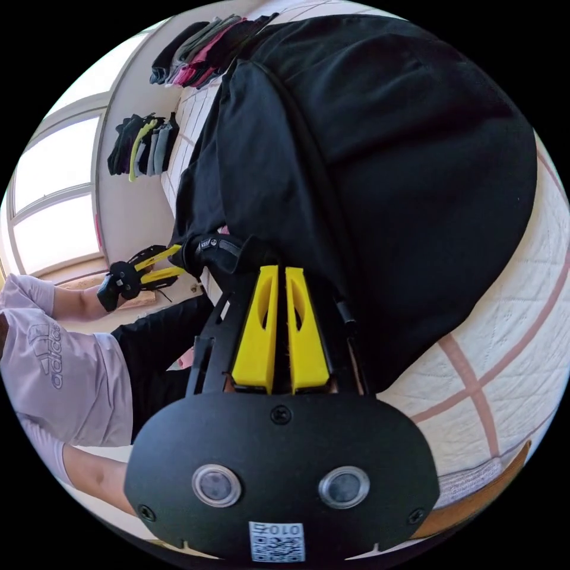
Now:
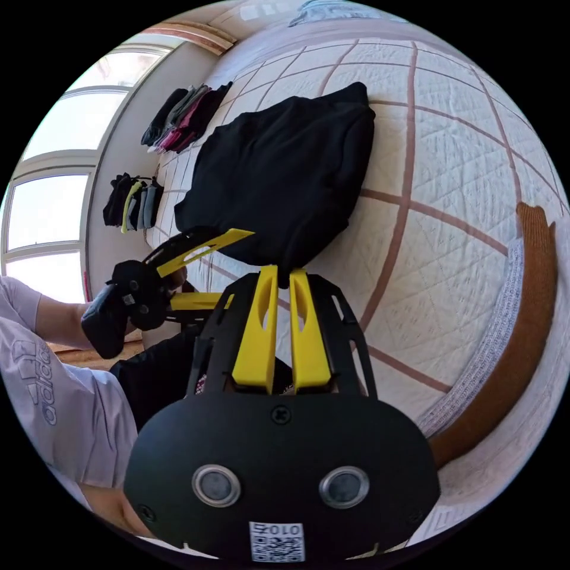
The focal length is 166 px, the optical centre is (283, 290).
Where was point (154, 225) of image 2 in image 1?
[166, 171]
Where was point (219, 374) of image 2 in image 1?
on the gripper
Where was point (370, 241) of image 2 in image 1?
[401, 399]
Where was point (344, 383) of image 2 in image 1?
on the gripper
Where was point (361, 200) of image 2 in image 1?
[435, 349]
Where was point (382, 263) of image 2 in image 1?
hidden
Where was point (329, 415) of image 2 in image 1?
on the gripper
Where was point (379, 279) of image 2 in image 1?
hidden
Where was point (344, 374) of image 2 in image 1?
on the gripper
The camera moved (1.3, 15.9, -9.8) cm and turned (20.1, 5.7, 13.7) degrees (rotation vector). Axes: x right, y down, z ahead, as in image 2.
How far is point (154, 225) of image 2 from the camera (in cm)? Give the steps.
In image 1: (166, 171)
Lens distortion: too large to triangulate
Depth ≈ 73.0 cm
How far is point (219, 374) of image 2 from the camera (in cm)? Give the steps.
In image 1: it moves with the camera, so can't triangulate
Depth ≈ 6.0 cm
